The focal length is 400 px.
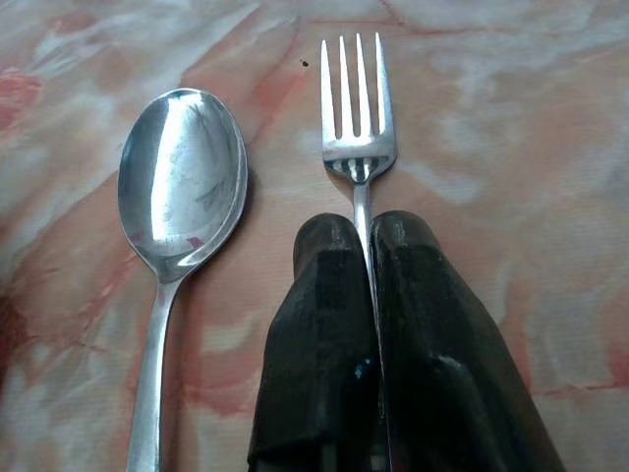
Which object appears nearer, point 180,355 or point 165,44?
point 180,355

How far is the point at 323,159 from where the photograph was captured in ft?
0.390

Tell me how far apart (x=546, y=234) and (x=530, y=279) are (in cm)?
1.3

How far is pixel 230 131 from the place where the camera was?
0.124 meters

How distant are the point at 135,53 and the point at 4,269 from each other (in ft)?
0.345

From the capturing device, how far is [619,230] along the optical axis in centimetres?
9.2

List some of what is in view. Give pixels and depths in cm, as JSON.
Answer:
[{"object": "fork", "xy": [358, 148], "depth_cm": 12.1}]

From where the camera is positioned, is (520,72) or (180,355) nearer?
(180,355)

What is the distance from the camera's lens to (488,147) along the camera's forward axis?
11.2 centimetres

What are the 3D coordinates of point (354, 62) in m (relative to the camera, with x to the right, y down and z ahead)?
(0.014, -0.061, 0.140)

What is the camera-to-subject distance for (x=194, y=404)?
8.8cm

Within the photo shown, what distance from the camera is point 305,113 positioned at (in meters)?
0.130

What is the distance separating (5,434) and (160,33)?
0.160m

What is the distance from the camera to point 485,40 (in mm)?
136

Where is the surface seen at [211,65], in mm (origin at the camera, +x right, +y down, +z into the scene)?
(-41, -66, 155)

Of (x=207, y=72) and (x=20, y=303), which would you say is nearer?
(x=20, y=303)

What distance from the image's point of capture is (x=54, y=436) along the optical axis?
9.2 centimetres

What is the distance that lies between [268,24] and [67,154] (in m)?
0.095
